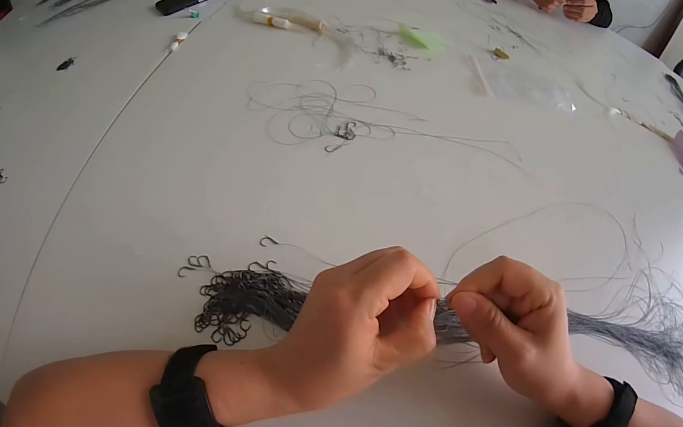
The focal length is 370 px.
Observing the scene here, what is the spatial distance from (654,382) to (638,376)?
29 millimetres

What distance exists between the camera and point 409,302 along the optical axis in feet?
0.711

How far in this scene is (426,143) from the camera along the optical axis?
0.368m

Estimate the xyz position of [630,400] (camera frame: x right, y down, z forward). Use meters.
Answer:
(0.206, 0.127, 0.174)

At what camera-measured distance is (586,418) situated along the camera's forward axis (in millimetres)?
180

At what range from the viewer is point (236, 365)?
0.191 meters

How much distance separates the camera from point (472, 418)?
0.231 m

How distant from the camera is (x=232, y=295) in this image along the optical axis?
0.879 feet

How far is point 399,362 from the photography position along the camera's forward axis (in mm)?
186

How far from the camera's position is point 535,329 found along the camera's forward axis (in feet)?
0.627

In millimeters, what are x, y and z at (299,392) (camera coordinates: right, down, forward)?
(-24, 96, 181)

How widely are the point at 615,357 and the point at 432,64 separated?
0.419m

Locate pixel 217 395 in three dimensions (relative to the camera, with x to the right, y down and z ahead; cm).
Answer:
(-7.3, 10.1, 18.1)

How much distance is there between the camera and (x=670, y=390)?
233 millimetres
